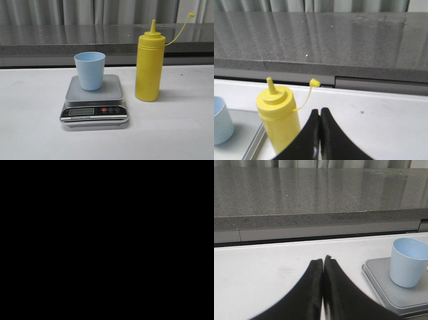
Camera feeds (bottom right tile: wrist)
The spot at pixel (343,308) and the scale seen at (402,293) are 14.6in apart.
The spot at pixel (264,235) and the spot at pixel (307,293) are 20.5in apart.
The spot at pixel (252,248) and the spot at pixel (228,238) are 2.8in apart.
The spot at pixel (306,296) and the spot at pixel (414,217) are 25.4in apart.
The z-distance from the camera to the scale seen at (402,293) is 15.5in.
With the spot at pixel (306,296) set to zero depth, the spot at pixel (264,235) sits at 19.5in.
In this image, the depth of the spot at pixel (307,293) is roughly 3.2in.
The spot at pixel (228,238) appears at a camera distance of 22.1in.
